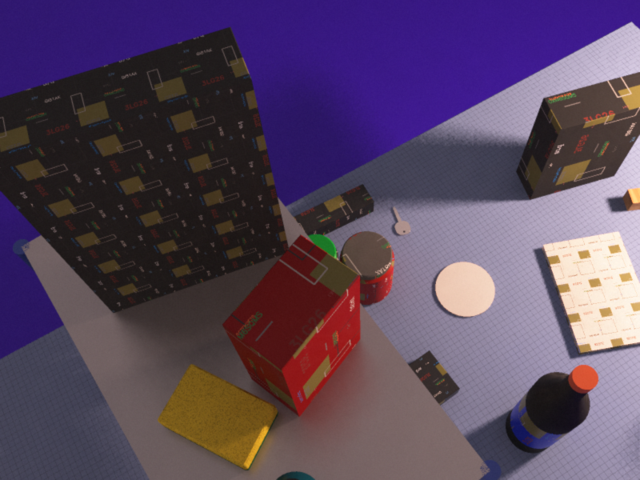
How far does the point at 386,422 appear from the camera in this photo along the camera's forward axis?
2.294ft

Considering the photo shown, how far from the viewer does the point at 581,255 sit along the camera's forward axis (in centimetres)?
120.1

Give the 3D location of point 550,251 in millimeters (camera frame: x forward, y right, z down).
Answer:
(1207, 398, 20)

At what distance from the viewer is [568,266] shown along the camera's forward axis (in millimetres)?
1193

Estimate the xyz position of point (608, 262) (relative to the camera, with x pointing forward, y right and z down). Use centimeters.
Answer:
(119.3, 49.3, 3.8)

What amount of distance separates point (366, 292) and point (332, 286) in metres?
0.563

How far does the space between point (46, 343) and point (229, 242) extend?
63.2 cm

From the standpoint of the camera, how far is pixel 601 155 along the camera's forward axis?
46.79 inches

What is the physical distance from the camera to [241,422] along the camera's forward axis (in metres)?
0.680

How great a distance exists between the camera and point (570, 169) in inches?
47.27

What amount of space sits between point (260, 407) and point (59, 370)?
0.620 metres

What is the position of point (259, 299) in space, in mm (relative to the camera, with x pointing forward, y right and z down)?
(579, -50, 49)

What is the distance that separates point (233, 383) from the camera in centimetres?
72.5

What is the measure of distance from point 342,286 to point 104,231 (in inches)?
8.68

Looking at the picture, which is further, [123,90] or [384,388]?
[384,388]

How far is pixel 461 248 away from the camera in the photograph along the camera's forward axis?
1.232m

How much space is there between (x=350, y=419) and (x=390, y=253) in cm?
44.1

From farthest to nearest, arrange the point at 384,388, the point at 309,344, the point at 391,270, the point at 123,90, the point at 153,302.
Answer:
1. the point at 391,270
2. the point at 153,302
3. the point at 384,388
4. the point at 309,344
5. the point at 123,90

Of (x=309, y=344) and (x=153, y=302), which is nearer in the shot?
(x=309, y=344)

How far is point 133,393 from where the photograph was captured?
72.6 centimetres

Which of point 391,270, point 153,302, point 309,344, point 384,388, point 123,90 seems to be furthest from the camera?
point 391,270

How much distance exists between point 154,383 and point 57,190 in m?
0.264
